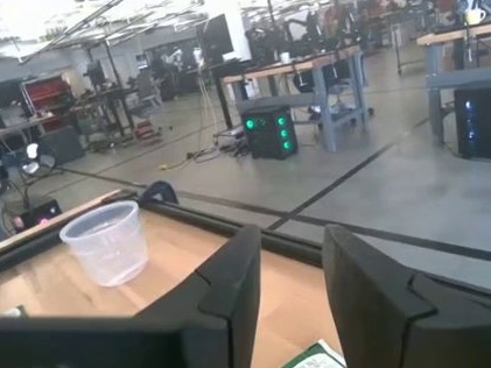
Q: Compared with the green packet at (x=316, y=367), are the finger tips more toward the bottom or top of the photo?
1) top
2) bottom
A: 1
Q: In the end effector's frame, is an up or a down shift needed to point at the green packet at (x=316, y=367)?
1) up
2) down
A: 2
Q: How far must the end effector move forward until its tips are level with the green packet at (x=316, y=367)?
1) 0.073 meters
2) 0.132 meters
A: 2
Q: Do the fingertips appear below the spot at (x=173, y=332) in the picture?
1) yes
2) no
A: 2
